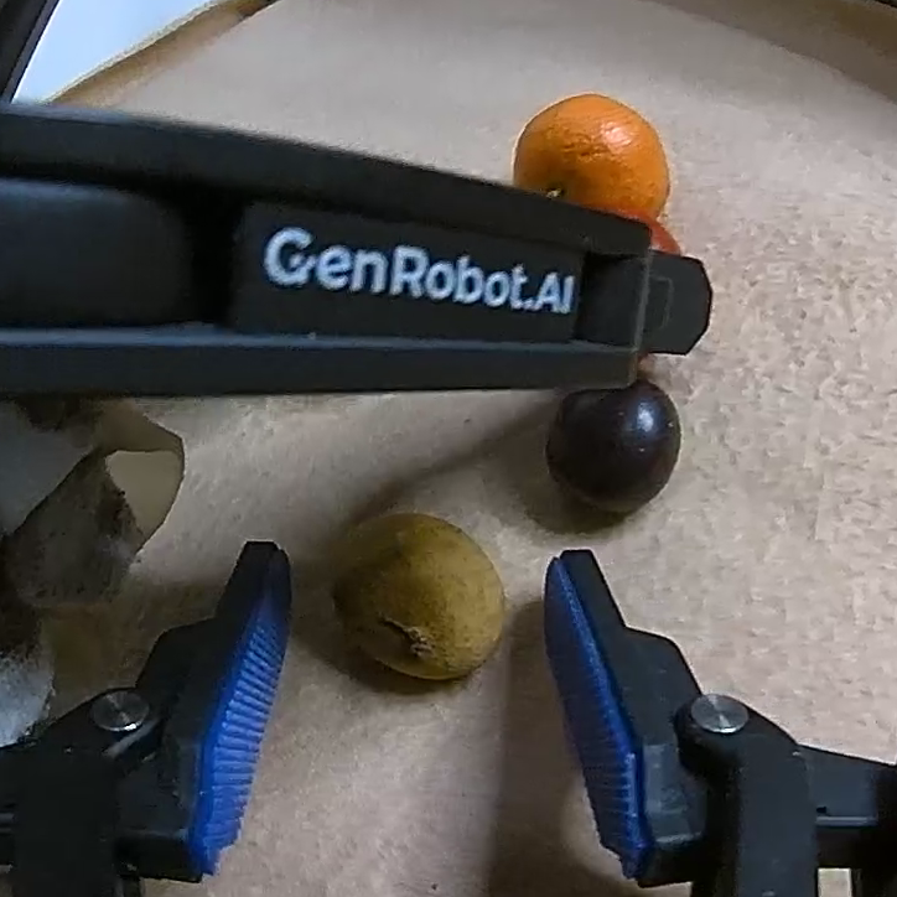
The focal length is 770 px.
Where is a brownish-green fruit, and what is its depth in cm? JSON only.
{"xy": [419, 613], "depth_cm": 11.2}
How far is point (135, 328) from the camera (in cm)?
4.9
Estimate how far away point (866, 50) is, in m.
0.194
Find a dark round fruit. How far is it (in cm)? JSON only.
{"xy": [615, 445], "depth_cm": 12.6}
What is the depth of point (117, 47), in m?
0.292
